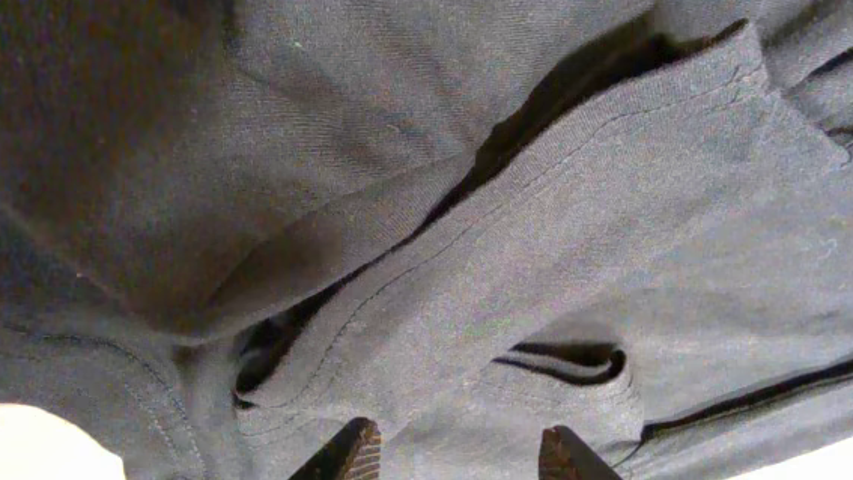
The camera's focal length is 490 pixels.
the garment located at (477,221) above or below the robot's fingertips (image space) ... above
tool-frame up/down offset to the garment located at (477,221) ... 2 centimeters up
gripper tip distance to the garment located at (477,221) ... 7 centimeters
